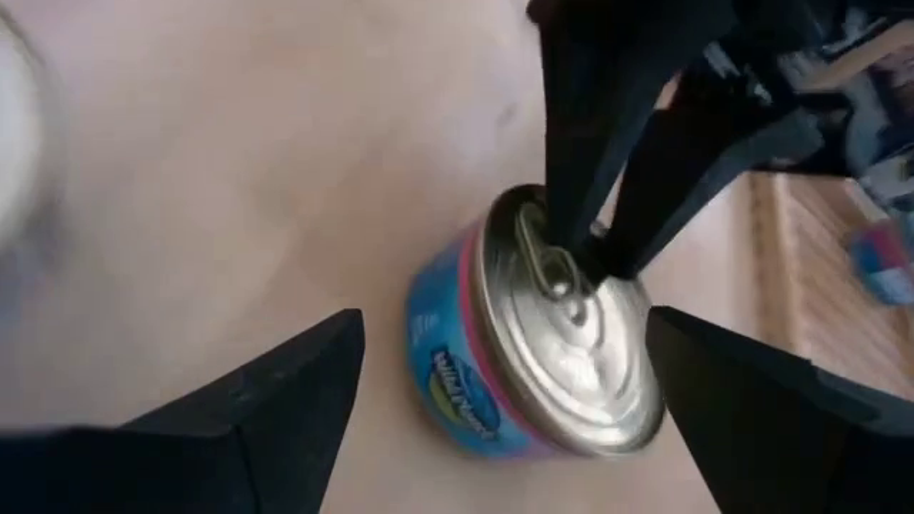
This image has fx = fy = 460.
In the wrist camera image, the vertical offset of the can at pixel <534, 379> from the gripper's pointing line is 0.5 inches down.
The side offset from the fingertips to the can at pixel <534, 379> works out to 0.3 inches right.
From the look of it, the can at pixel <534, 379> is 4.5 inches from the camera.
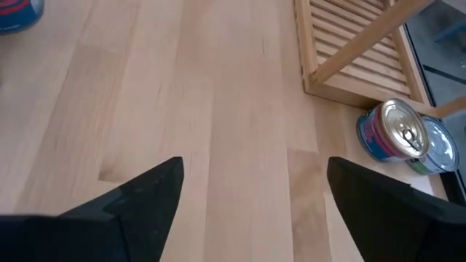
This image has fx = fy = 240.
In the wrist camera image, the vertical offset of the blue-labelled can at pixel <22, 12> from the gripper's pointing line is 3.2 inches up.
The side offset from the fingertips to the blue-labelled can at pixel <22, 12> works out to 7.6 inches left.
From the look of it, the blue-labelled can at pixel <22, 12> is 7.9 inches from the camera.
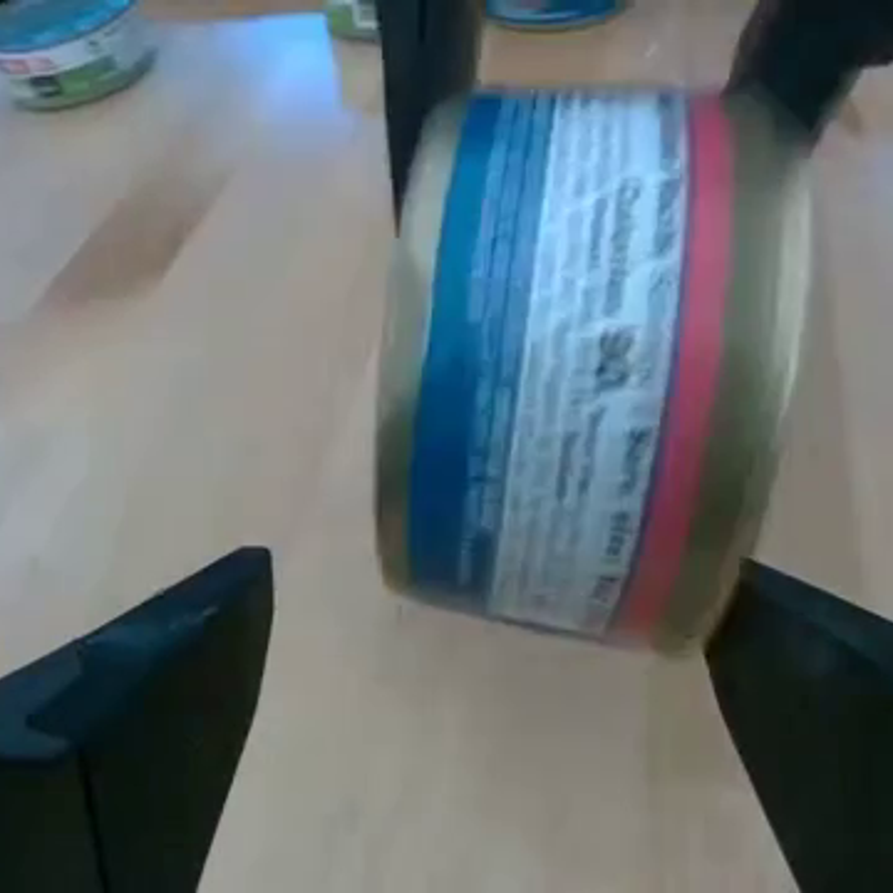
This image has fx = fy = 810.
In the wrist camera image, the vertical offset of the can at pixel <68, 48> from the gripper's pointing line is 4.4 inches up.
The side offset from the fingertips to the can at pixel <68, 48> works out to 7.3 inches left.
From the look of it, the can at pixel <68, 48> is 16.1 inches from the camera.
